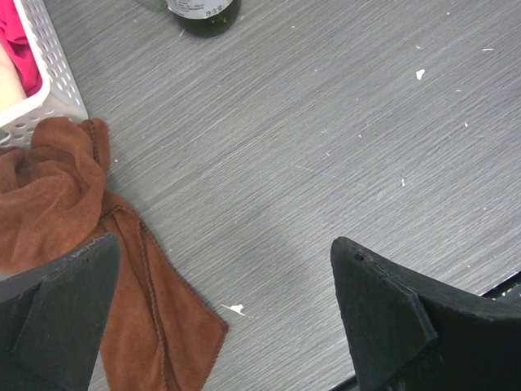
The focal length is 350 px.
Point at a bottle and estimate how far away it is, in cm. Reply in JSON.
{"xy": [205, 16], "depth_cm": 32.4}
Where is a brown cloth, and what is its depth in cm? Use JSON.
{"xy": [30, 205], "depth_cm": 29.1}
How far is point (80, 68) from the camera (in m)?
0.379
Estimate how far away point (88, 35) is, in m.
0.384
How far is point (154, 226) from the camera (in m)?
0.343
